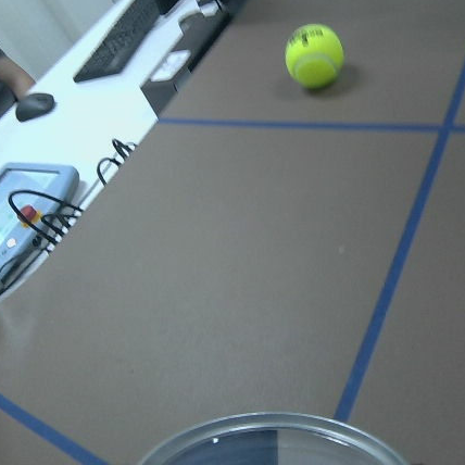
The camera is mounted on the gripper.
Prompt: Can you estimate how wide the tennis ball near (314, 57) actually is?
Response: 7.0 centimeters or so.

